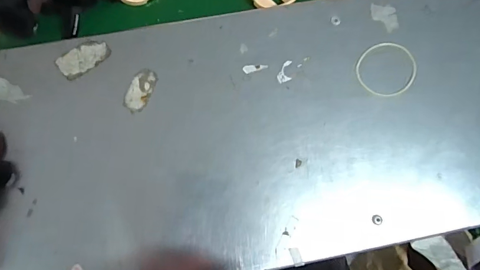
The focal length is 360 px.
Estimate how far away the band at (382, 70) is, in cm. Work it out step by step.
Edge pixels: (354, 70), (417, 70)
Physical span ≈ 6.1 cm
Span in pixels = 417 - 354 = 63 px
Depth = focal length × physical span / span in pixels = 360 × 6.1 / 63 = 34.9 cm
